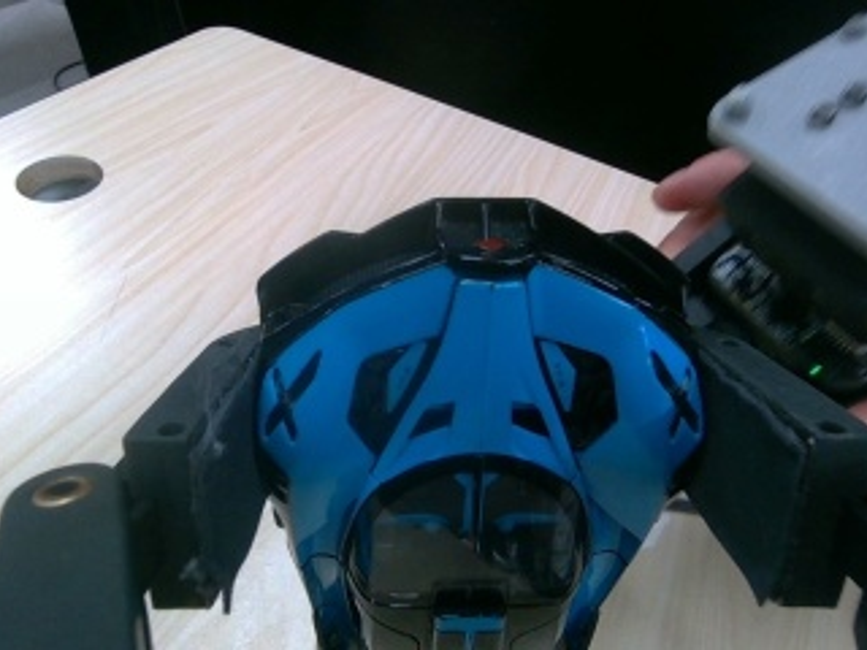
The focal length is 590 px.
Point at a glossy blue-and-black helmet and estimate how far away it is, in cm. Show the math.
Position in the image: (480, 410)
Edge pixels: (255, 426), (700, 419)
Size in pixels = √((700 − 255)² + (426 − 419)²) = 445 px
Actual size ≈ 6.1 cm
Depth = focal length × actual size ÷ size in pixels = 590 × 6.1 ÷ 445 = 8.1 cm
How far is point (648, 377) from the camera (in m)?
0.075
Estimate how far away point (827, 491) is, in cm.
6.2
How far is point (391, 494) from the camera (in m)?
0.076
